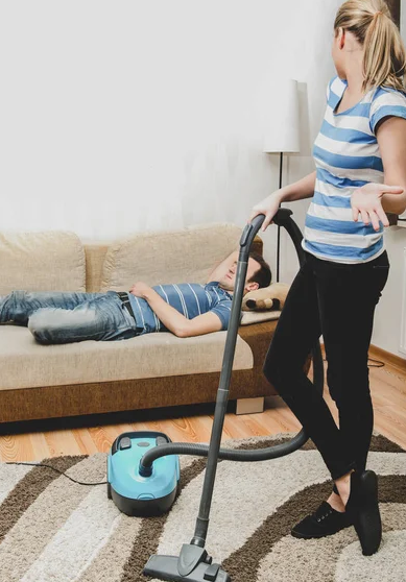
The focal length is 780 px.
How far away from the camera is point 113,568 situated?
6.57 feet

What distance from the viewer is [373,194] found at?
1.64m

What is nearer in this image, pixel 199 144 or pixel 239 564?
pixel 239 564

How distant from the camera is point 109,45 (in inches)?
144

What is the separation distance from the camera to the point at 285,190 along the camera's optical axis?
212 cm

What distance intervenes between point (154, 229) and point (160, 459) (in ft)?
5.48

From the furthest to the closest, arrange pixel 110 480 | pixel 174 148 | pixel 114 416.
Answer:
pixel 174 148
pixel 114 416
pixel 110 480

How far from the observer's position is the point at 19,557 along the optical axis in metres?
2.05

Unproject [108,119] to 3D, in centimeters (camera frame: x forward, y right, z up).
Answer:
(370, -45, 81)

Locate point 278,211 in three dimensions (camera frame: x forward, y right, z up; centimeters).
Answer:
(208, 20, 21)

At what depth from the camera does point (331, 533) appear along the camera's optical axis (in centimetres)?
218

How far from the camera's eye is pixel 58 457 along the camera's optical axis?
272 centimetres

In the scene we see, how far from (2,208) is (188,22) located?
1.26 meters

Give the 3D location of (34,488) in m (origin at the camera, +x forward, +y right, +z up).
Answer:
(2.46, -0.53, -0.62)

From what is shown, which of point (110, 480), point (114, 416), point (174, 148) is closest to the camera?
point (110, 480)

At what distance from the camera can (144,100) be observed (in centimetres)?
376

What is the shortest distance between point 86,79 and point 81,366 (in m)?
1.44

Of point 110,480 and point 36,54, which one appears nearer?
point 110,480

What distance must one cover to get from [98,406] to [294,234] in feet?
4.00

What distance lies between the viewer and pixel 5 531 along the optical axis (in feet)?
7.17

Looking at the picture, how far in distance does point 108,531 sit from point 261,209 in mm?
1002

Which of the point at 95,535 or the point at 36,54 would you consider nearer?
the point at 95,535

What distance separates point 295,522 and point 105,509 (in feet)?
1.86
